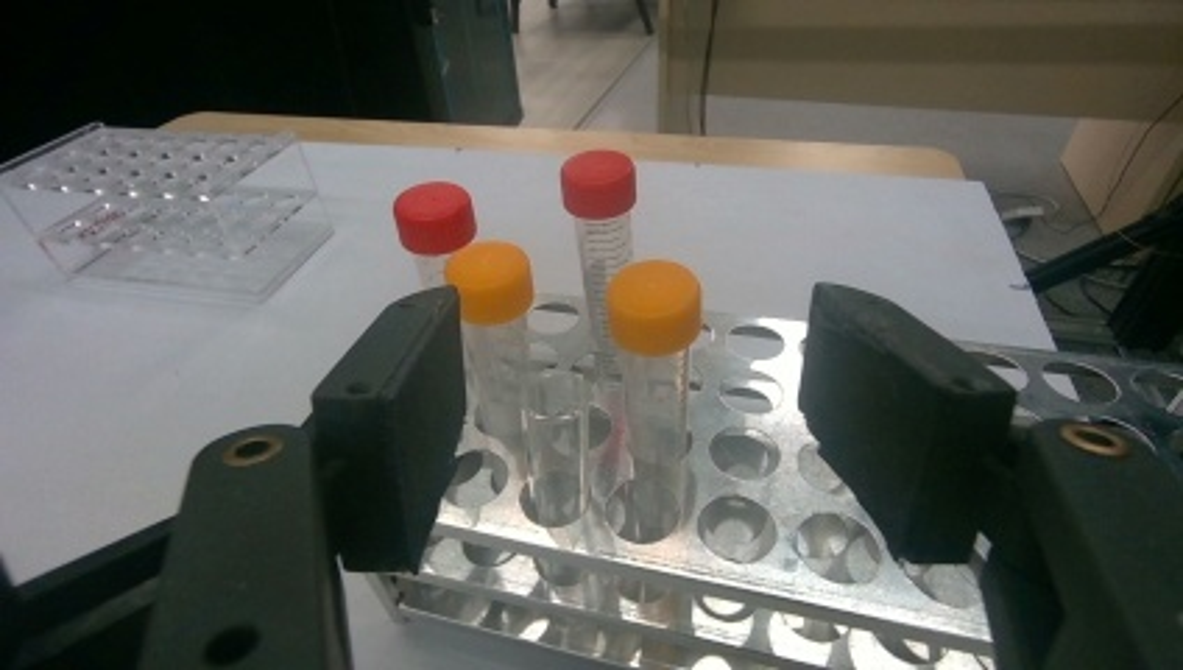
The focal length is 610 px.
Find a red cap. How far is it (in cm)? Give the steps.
Location: (433, 205)
Edge pixels: (396, 226), (472, 210)
Size in the image = √((472 − 396)² + (226 − 210)²) = 78 px
Real size ≈ 2.0 cm
Depth = focal length × real size / size in the image = 610 × 2.0 / 78 = 15.6 cm
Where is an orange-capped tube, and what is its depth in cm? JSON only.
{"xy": [654, 291], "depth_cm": 13.0}
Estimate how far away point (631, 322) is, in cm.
12.7
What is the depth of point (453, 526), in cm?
15.5
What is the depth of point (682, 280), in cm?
13.2
